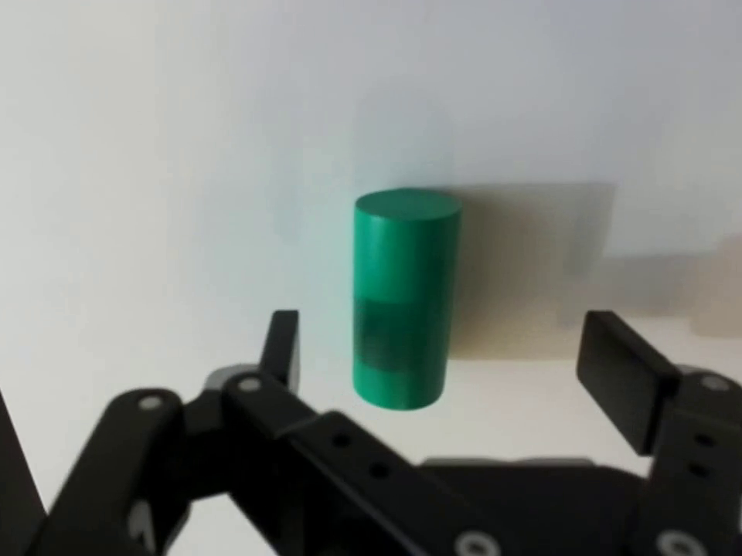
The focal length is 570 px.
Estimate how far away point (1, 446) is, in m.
0.24
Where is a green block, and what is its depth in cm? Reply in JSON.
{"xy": [404, 301], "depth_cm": 15.1}
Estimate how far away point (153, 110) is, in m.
0.16
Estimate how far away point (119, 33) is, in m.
0.15
